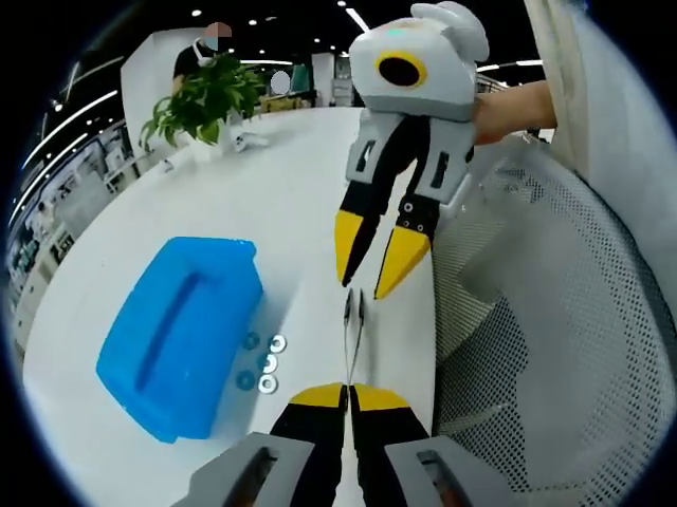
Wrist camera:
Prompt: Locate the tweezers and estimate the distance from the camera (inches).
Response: 360,314, 7.6 inches

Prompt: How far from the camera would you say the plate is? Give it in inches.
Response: No plate in view.

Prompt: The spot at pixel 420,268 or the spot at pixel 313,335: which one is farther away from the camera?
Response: The spot at pixel 420,268.

